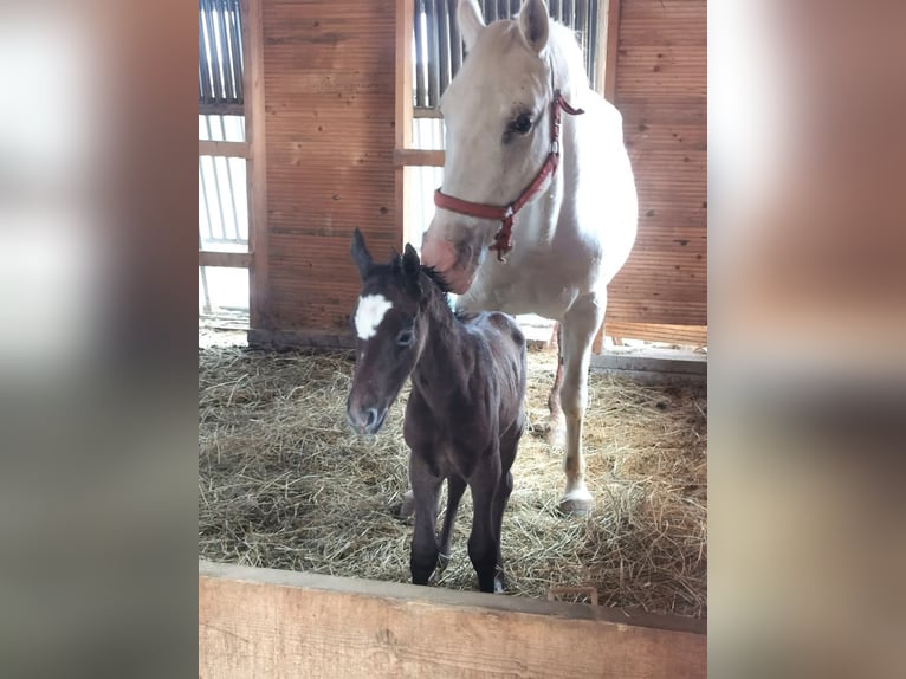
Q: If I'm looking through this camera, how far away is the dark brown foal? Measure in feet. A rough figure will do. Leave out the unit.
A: 7
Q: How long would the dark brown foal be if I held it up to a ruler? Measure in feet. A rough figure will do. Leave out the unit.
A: 4
